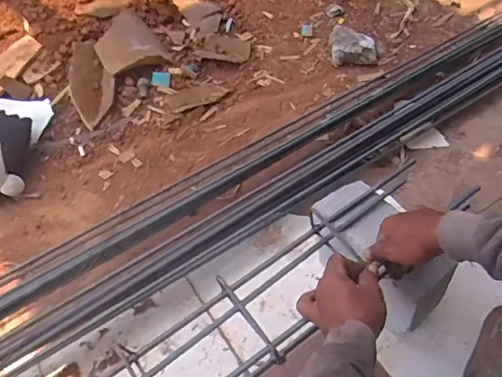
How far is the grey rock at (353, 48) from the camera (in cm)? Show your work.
Edges: (329, 45), (377, 46)
True size ≈ 13.8 cm
Apparent size = sqrt((377 - 329)^2 + (46 - 45)^2) = 48 px
Focal length ≈ 470 px
Distance = focal length * true size / apparent size = 470 * 13.8 / 48 = 135.1 cm
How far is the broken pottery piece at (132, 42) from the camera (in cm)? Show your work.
Edges: (121, 11), (168, 62)
True size ≈ 19.4 cm
Apparent size = sqrt((168 - 121)^2 + (62 - 11)^2) = 69 px
Distance = focal length * true size / apparent size = 470 * 19.4 / 69 = 132.1 cm
